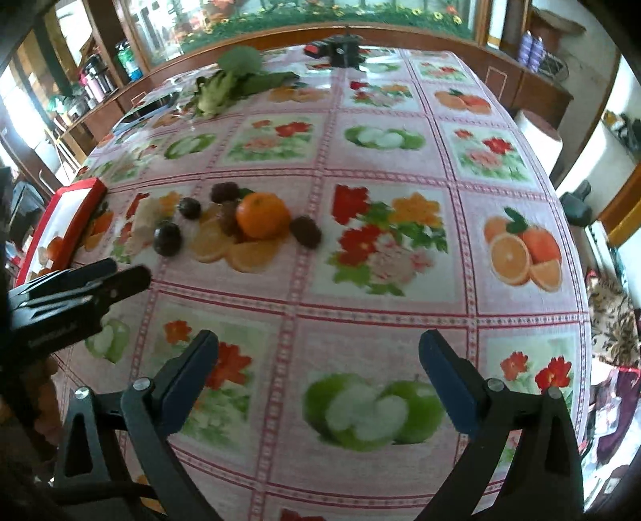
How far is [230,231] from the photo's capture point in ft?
0.59

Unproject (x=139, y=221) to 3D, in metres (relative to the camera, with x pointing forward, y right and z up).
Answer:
(0.176, -0.160, 0.039)

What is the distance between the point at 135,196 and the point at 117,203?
3.9 cm

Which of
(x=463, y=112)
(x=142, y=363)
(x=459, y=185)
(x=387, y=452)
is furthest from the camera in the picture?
(x=463, y=112)

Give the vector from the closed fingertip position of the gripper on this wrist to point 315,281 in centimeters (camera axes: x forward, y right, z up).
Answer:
(3.3, -0.3, 2.5)

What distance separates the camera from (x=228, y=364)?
143 mm

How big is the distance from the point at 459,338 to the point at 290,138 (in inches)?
9.28

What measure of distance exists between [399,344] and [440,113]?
275 millimetres

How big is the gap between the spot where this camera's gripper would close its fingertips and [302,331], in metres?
0.02

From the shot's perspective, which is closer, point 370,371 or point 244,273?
point 370,371

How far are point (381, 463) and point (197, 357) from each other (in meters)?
0.12

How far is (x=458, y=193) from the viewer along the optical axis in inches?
7.12

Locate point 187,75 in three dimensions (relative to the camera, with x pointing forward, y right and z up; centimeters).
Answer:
(43.4, -34.0, 49.3)

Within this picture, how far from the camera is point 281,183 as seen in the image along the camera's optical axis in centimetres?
20.5

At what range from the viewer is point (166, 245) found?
173 mm

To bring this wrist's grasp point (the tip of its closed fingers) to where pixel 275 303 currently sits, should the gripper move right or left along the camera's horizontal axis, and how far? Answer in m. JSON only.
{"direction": "left", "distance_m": 0.029}

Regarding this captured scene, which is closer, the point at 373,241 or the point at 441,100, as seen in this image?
the point at 373,241

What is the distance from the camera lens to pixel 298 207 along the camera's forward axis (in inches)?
7.53

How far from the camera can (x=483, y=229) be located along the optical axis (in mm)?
162

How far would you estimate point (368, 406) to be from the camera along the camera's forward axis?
0.12m

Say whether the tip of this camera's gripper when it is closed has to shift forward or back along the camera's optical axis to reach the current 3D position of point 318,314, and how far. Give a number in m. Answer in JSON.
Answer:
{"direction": "forward", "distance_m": 0.023}

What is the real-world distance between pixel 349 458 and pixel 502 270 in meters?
0.16

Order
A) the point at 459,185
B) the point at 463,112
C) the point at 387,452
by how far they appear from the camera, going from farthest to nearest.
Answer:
the point at 463,112, the point at 459,185, the point at 387,452

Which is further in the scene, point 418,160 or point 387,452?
point 418,160

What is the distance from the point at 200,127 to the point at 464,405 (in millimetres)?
382

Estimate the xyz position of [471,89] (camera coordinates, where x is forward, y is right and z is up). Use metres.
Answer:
(0.258, 0.243, 0.277)

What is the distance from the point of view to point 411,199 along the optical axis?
183 millimetres
